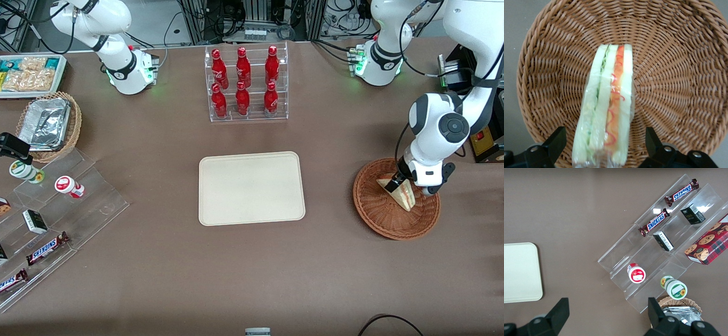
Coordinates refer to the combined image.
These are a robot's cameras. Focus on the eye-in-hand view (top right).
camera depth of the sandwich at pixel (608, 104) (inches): 5
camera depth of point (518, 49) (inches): 9
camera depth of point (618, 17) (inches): 8
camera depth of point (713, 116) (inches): 8
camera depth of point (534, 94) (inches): 7
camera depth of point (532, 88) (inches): 7
